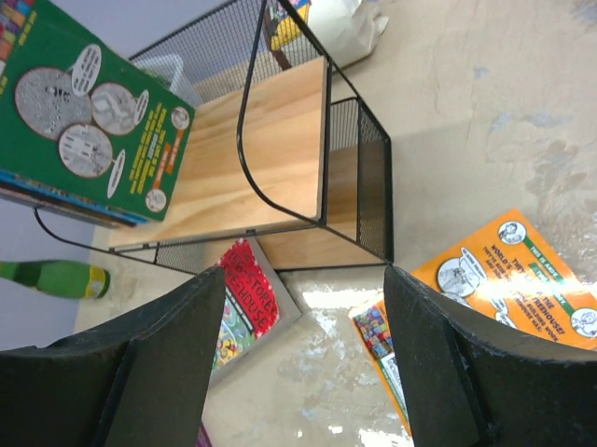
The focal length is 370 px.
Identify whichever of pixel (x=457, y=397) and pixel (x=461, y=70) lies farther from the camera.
Pixel (x=461, y=70).

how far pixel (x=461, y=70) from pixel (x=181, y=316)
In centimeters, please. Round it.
45 cm.

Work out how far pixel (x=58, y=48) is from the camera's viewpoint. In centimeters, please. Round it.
28 cm.

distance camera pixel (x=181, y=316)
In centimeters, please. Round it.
10 cm.

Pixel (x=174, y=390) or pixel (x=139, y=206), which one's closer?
Pixel (x=174, y=390).

